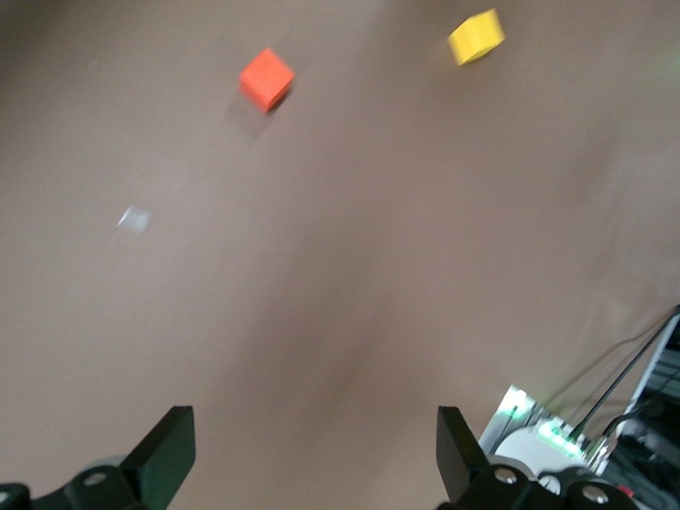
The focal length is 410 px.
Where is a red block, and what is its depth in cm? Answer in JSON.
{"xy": [266, 80], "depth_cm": 52.4}
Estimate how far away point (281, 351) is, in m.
0.594
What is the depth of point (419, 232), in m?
0.653
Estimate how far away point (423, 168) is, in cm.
65.0
